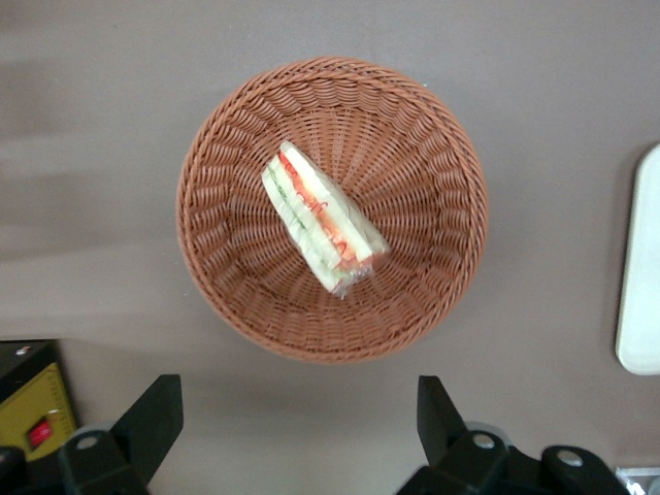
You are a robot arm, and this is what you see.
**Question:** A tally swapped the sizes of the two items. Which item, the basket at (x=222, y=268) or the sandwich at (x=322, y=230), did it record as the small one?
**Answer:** The basket

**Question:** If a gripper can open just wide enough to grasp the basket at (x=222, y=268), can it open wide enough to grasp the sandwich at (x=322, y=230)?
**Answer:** Yes

